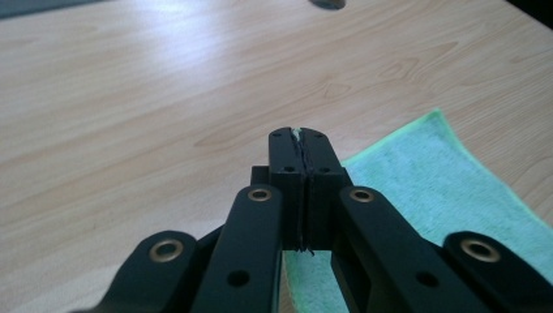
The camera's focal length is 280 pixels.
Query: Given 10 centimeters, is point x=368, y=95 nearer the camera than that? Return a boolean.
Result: False
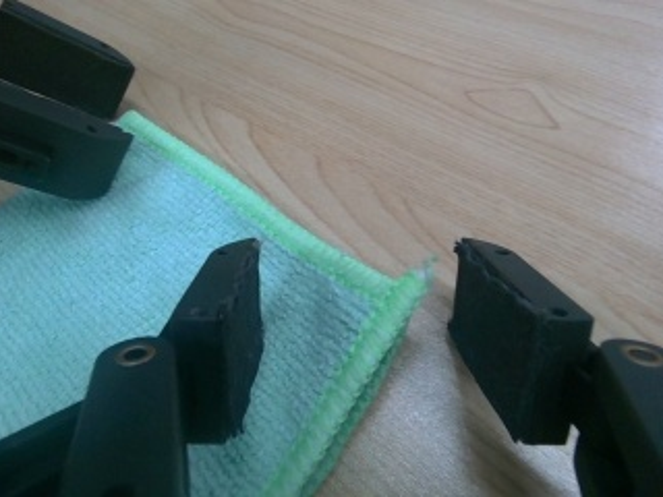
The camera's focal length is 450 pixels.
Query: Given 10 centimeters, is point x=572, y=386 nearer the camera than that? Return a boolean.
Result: True
